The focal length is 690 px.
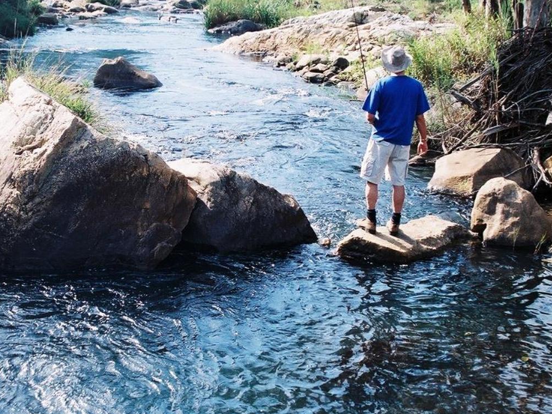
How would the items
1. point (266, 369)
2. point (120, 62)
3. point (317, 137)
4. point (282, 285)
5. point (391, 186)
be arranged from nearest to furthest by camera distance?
point (266, 369) → point (282, 285) → point (391, 186) → point (317, 137) → point (120, 62)

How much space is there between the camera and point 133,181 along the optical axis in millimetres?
6342

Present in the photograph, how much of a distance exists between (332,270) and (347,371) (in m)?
1.81

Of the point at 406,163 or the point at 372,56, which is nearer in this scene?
the point at 406,163

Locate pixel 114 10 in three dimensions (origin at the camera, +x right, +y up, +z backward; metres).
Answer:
(-9.46, 11.50, -39.99)

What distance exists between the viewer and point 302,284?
6321 millimetres

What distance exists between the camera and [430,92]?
1148cm

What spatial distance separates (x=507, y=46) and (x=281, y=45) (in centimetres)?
1365

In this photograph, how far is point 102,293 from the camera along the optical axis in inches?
231

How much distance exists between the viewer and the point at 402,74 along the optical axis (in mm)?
7104

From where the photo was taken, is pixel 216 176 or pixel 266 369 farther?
pixel 216 176

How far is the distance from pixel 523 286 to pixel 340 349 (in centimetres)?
209

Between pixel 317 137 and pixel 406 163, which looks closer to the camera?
pixel 406 163

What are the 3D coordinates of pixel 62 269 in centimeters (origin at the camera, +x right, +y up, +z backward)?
(-196, -57, -624)

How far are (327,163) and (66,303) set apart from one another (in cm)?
523

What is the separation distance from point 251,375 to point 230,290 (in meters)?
1.39

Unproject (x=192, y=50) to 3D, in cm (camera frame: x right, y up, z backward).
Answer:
(-278, 516, -2272)

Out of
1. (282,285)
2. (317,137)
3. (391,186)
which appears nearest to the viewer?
(282,285)

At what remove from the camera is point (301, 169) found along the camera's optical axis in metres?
9.66

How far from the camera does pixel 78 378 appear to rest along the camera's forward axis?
15.2 feet

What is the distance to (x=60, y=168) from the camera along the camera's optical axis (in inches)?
241

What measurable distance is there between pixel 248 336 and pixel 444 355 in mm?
1449

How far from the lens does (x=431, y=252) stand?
7019mm
